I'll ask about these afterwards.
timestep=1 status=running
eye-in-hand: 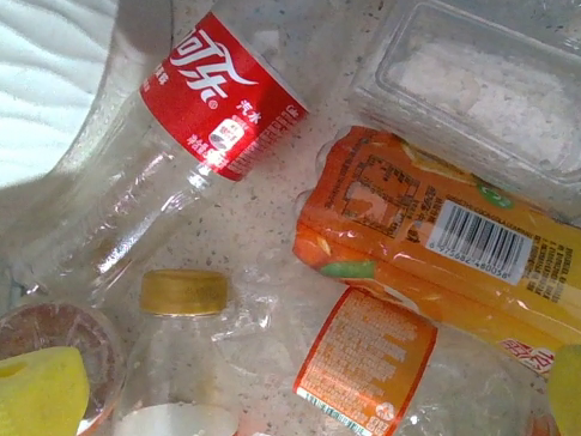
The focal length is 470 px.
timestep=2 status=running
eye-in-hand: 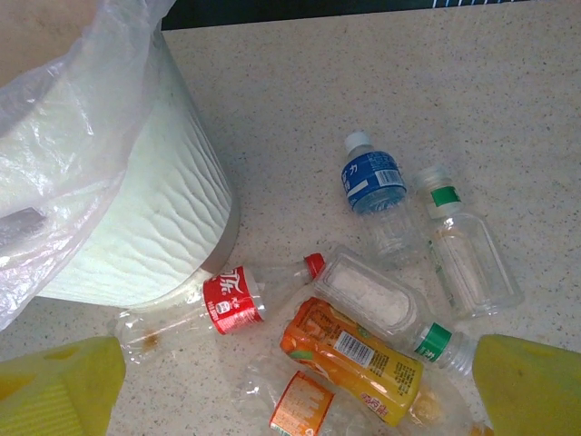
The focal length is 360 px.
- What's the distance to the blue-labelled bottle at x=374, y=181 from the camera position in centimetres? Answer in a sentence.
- The blue-labelled bottle at x=374, y=181 appears at a camera distance of 37.3 cm.
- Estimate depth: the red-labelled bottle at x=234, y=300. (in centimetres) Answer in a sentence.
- The distance from the camera to the red-labelled bottle at x=234, y=300 is 35.0 cm.
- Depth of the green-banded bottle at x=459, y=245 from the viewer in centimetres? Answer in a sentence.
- The distance between the lens and the green-banded bottle at x=459, y=245 is 34.4 cm.
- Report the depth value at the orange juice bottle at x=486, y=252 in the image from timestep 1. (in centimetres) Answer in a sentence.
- The camera's distance to the orange juice bottle at x=486, y=252 in the image from timestep 1 comes out to 16.0 cm.
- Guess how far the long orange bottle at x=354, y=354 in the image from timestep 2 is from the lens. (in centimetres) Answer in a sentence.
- The image puts the long orange bottle at x=354, y=354 in the image from timestep 2 at a depth of 31.6 cm.
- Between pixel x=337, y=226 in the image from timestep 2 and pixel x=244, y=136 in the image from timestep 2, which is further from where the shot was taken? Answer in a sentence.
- Comparing pixel x=244, y=136 in the image from timestep 2 with pixel x=337, y=226 in the image from timestep 2, the object at greater depth is pixel x=244, y=136 in the image from timestep 2.
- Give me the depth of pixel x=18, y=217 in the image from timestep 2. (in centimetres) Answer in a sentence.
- Relative to the camera, pixel x=18, y=217 in the image from timestep 2 sits at a depth of 17.5 cm.
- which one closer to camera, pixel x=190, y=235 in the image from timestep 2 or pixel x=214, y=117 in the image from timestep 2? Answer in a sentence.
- The nearer to the camera, of pixel x=190, y=235 in the image from timestep 2 and pixel x=214, y=117 in the image from timestep 2, is pixel x=190, y=235 in the image from timestep 2.
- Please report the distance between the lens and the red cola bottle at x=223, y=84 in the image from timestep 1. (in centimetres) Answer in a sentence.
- The image puts the red cola bottle at x=223, y=84 in the image from timestep 1 at a depth of 18.1 cm.
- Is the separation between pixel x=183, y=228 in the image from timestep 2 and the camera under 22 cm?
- No.
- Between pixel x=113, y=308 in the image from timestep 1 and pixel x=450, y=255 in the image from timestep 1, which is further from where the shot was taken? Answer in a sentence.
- In terms of distance to the camera, between pixel x=450, y=255 in the image from timestep 1 and pixel x=113, y=308 in the image from timestep 1 the larger belongs to pixel x=113, y=308 in the image from timestep 1.
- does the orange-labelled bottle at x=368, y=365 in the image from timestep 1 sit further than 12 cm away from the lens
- Yes.
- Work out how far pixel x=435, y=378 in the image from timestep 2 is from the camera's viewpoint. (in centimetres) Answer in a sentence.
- The camera's distance to pixel x=435, y=378 in the image from timestep 2 comes out to 34.2 cm.
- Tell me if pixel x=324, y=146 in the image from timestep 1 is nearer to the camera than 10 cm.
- No.
